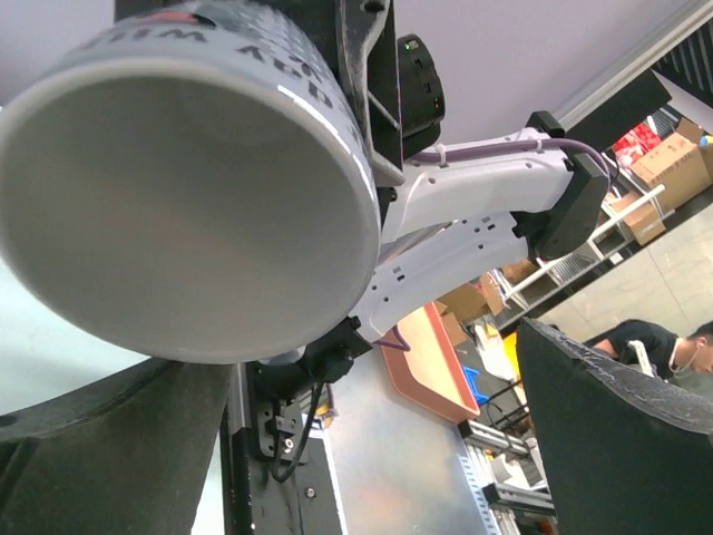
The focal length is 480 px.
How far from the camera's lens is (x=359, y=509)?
559 mm

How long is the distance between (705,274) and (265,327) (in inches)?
198.01

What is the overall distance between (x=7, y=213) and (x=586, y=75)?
0.878m

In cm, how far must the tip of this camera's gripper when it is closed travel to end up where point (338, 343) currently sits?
36.0

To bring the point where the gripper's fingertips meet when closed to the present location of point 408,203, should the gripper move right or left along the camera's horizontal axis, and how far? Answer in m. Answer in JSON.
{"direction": "right", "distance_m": 0.033}

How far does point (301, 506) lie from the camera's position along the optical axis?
1.606ft

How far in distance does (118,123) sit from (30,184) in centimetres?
2.4

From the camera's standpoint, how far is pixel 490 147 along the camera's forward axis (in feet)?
1.272

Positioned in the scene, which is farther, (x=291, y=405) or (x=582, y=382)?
(x=291, y=405)

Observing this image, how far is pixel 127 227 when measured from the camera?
0.110 m

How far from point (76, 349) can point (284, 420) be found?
0.220 meters

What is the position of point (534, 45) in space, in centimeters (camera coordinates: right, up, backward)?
(26.9, 33.5, -70.8)

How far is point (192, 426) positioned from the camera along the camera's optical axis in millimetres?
116

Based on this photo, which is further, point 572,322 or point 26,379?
point 572,322

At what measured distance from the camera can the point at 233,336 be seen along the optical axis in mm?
109

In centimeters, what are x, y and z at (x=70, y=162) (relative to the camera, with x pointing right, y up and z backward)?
(-5.6, 2.1, -9.6)

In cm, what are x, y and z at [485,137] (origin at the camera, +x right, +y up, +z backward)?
(22.1, 22.2, -81.0)

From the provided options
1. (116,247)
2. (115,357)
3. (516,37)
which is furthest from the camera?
(516,37)

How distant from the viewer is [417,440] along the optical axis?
75.6cm

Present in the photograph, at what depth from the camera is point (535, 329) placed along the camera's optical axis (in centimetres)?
13.0

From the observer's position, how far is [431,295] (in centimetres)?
49.5

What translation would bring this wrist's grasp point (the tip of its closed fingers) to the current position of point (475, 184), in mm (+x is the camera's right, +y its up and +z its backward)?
(88, 85, -225)

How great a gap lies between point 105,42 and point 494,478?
0.952 metres

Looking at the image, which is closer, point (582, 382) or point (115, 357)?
point (582, 382)

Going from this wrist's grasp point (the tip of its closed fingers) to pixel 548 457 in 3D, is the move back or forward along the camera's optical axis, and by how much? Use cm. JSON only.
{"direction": "back", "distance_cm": 3.0}

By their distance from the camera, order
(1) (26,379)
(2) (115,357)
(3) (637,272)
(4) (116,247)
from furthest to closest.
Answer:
(3) (637,272) → (2) (115,357) → (1) (26,379) → (4) (116,247)

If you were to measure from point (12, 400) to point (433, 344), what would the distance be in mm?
777
